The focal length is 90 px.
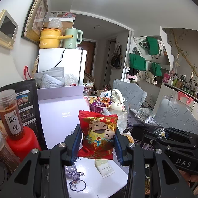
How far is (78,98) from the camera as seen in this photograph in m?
0.447

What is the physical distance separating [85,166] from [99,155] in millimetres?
254

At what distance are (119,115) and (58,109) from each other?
0.279 metres

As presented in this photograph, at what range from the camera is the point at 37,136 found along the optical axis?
0.287 meters

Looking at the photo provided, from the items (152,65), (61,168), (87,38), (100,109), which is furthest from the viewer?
(87,38)

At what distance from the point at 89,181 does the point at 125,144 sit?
27.0 centimetres

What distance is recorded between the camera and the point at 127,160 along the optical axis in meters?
0.062

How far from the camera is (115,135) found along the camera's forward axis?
0.308ft

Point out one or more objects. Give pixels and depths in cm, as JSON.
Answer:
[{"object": "white rectangular sachet", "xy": [104, 168], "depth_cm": 26.4}, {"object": "black stand-up pouch", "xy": [20, 99], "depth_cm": 22.1}, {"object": "red bottle", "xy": [21, 143], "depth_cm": 15.2}, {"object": "small lilac drawstring pouch", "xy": [71, 173], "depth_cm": 21.3}, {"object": "flat gift box", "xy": [59, 121], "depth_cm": 33.1}]

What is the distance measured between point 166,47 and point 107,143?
195.9cm

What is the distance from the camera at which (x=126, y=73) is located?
6.397 ft

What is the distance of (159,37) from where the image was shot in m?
1.116

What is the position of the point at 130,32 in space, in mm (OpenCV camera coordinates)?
(717, -1479, 1591)

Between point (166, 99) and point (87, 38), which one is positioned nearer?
point (166, 99)

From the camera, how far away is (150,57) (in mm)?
2071

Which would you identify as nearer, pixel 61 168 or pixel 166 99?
pixel 61 168

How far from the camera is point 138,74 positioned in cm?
198.9

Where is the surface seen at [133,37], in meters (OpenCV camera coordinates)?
(0.777, -1.373, 1.659)
